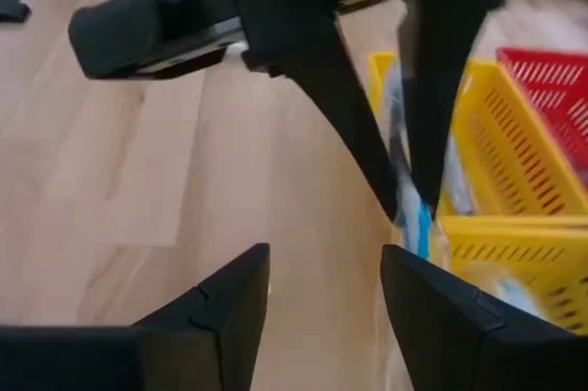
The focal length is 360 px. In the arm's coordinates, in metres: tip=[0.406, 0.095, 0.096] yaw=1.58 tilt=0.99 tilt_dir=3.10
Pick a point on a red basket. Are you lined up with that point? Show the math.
Red basket: at (576, 118)
Spot straight below the gripper: (301, 346)
Gap right in the picture ~ 0.258 m
Gap up in the picture ~ 0.207 m
Picture right, in the arm's axes = (cos(yaw), sin(yaw)) = (cos(1.58), sin(1.58)) = (-0.009, 1.000)
Picture up, in the arm's axes = (-sin(yaw), cos(yaw)) = (-1.000, -0.009)
Move = gap right * picture right + gap up * picture up = 0.258 * (-0.009, 1.000) + 0.207 * (-1.000, -0.009) = (-0.209, 0.256) m
Target = tip + move = (0.406, 0.095) + (-0.209, 0.256) = (0.197, 0.351) m
Length of the move = sqrt((-0.209)**2 + 0.256**2) = 0.330 m
Lined up (within 0.02 m)? 0.330 >= 0.02, so no
